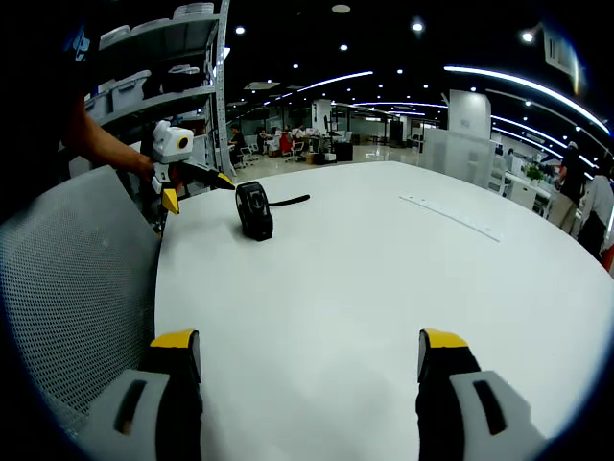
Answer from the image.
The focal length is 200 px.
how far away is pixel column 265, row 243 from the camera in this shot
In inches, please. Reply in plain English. The camera is 12.7 in from pixel column 265, row 243.
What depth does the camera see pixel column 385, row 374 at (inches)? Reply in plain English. It's about 5.4 in away.
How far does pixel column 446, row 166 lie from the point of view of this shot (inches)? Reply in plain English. Maybe 36.2 in.
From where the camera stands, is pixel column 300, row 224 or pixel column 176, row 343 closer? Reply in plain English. Pixel column 176, row 343 is closer to the camera.
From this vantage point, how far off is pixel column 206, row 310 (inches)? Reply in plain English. Depth: 7.9 in.
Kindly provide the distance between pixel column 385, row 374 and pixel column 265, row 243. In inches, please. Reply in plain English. The distance is about 10.1 in.
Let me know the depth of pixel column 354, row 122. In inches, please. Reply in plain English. It's 214.8 in away.
